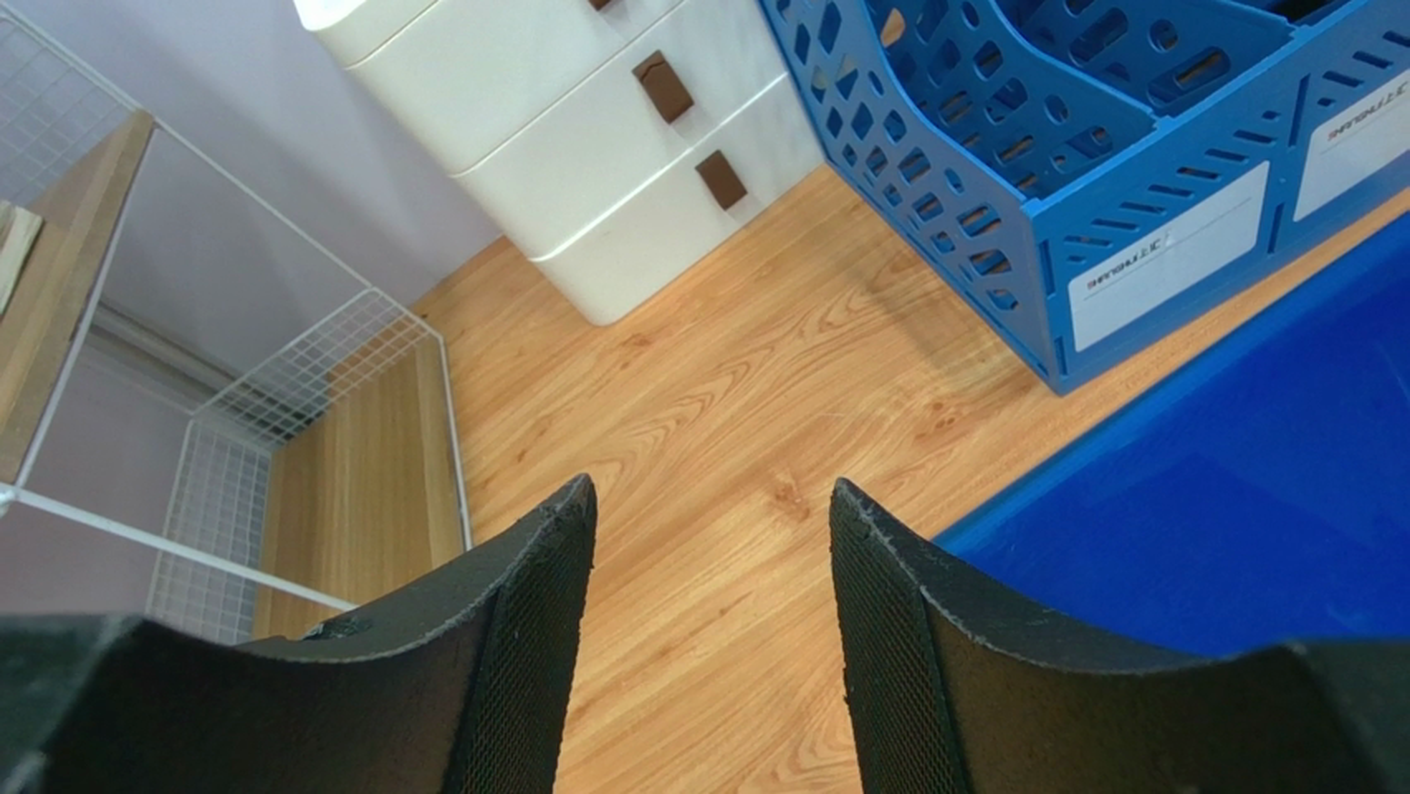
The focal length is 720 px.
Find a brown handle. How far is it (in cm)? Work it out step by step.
Position in the image: (657, 78)
Endpoints: (645, 60), (681, 114)
Span in pixels = sqrt((681 - 645)^2 + (114 - 60)^2) = 65 px
Physical span: about 3.6 cm
Depth = focal length * physical span / span in pixels = 720 * 3.6 / 65 = 39.9 cm
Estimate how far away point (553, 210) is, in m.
0.455
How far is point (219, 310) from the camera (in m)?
0.619
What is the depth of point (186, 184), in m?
0.548
